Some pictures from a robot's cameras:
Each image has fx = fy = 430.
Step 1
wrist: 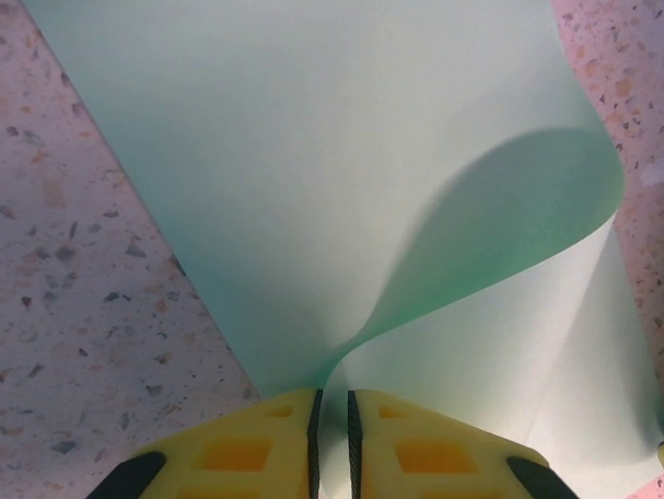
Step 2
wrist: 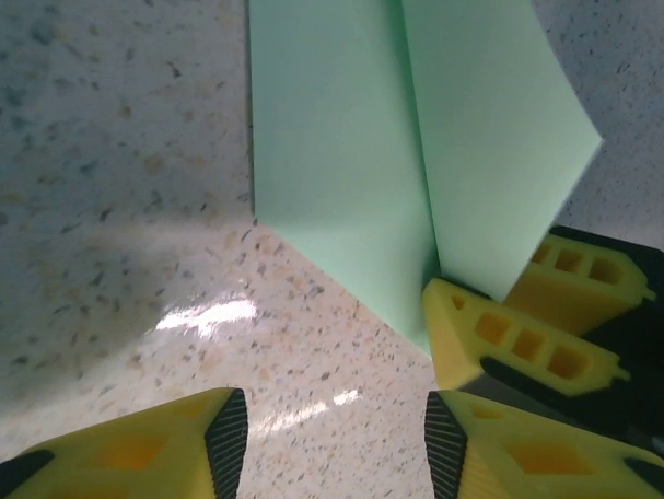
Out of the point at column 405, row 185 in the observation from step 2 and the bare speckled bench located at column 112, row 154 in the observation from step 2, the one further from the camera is the point at column 405, row 185 in the observation from step 2.
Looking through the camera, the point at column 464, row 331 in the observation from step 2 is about 5.4 inches away.
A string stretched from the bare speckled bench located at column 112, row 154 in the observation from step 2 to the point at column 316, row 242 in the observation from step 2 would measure 2.3 inches.
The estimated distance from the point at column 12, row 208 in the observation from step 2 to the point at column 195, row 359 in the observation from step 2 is 2.2 inches.
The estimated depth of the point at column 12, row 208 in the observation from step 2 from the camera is 3.0 inches.
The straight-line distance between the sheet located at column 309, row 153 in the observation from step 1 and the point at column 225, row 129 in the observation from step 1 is 0.7 inches.
